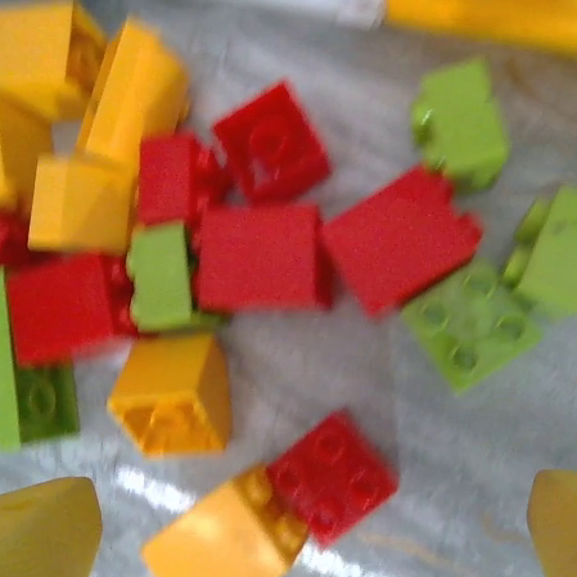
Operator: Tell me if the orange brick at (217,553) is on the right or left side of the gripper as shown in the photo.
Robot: Left.
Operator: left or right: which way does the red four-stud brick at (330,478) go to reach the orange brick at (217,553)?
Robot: Left.
